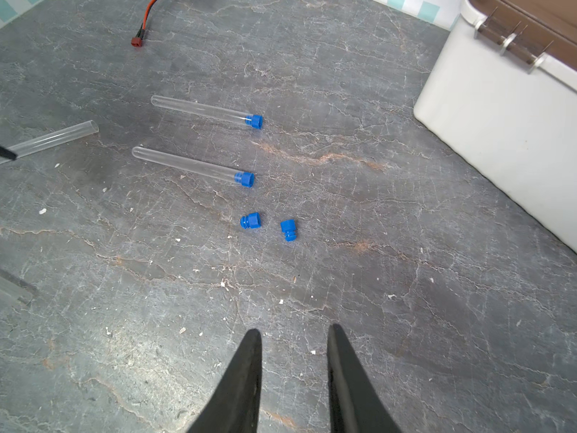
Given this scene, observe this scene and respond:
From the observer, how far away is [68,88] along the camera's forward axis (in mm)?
363

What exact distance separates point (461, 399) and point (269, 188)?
27.1 centimetres

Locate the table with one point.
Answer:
(437,300)

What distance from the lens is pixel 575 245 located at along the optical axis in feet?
0.833

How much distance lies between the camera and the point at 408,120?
327 millimetres

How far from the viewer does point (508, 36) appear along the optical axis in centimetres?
18.8

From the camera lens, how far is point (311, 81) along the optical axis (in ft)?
1.163

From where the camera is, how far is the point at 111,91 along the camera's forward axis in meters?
0.358

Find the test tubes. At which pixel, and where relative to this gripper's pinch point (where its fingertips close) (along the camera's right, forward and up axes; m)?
[189,165], offset (-0.128, 0.214, 0.110)

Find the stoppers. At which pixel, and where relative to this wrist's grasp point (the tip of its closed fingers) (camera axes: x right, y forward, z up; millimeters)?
(251, 220), offset (-43, 173, 45)

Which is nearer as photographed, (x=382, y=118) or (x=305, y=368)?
(x=305, y=368)

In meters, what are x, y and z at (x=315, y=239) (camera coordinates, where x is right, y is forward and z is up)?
(0.030, 0.274, -0.024)

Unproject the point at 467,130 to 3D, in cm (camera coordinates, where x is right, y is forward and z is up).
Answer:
(20.7, 27.5, 9.3)

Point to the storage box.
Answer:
[512,122]

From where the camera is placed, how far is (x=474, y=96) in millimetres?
245

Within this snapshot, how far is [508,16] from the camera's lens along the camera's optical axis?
189 mm

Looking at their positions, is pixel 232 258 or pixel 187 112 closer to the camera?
pixel 232 258

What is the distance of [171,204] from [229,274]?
0.110 metres

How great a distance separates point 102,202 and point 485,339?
441 mm

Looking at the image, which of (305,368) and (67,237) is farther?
(67,237)

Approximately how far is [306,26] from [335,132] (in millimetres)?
207
